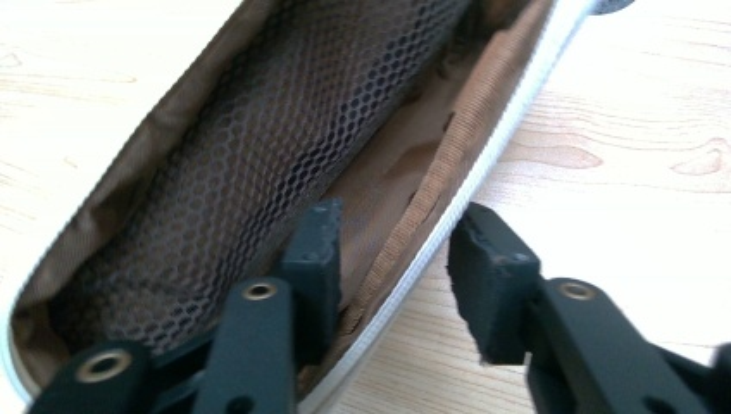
If you measured straight from point (299, 87) to the case near (285, 111) with a ruler, what would you get? In inches, please. Answer in JSON. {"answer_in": 0.4}
in the picture how much farther away point (74, 76) is than point (638, 161)
In inches, please. Answer in JSON. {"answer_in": 2.7}
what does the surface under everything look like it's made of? It looks like light wood or a wood-grain laminate.
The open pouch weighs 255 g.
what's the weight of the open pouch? 255 g
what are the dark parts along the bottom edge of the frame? black gripper fingers
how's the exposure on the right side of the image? very bright, close to washed out
The case near (285, 111) is less than 2.8 inches from camera, true? Answer in JSON. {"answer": false}
Estimate depth: point (299, 87). In inches, please. Answer in JSON. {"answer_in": 5.8}
